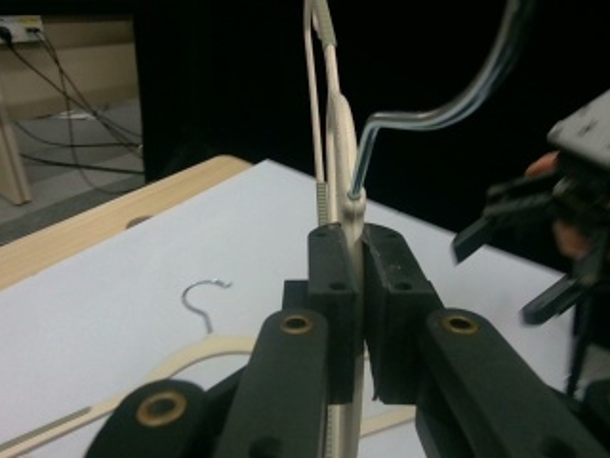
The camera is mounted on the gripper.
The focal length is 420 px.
Query: Seen from the camera, which is farther off, the spot at pixel x=264, y=165 or the spot at pixel x=92, y=25?
Result: the spot at pixel x=92, y=25
Query: The spot at pixel x=90, y=123 is how far from the camera?
Result: 2.28 m
Query: Along the viewing direction, how far away is the spot at pixel x=52, y=119?
Result: 2.29 m
Query: What is the depth value of the spot at pixel x=214, y=117?
Result: 1.50 m
Query: Checking: how far is the spot at pixel x=174, y=170 from my camera right now?
Result: 1.59 m
Query: How far does the spot at pixel x=44, y=123 sit from the spot at pixel x=214, y=117?
Result: 1.30 m
